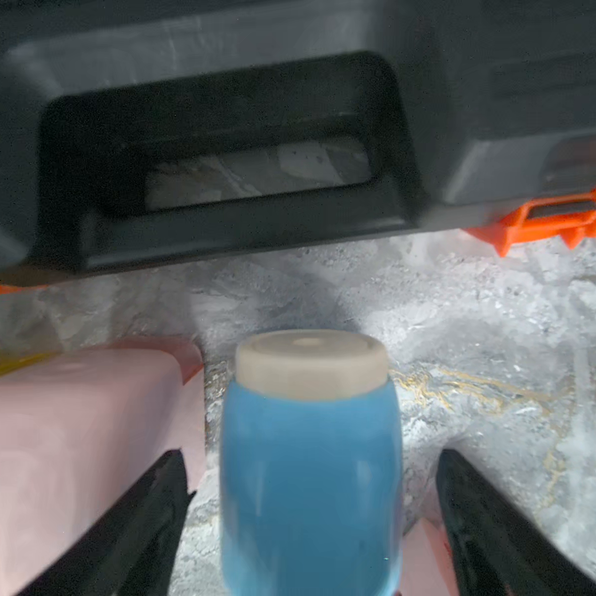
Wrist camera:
The gripper is lined up with the black case near 203,103 once it moves 3.5 centimeters left and 8.8 centimeters up.
Along the tool axis, the black case near 203,103 sits beyond the tool tip by 5.9 centimeters.
For the fingers to line up with the pink sharpener near 60,443, the hand should shift 6.9 centimeters left.
The straight-line distance between the gripper tips and the blue pencil sharpener near 310,500 is 1.2 centimeters.
For the arm to point straight at the pink sharpener near 60,443, its up/down shift in the gripper's own frame is 1.0 centimeters up.
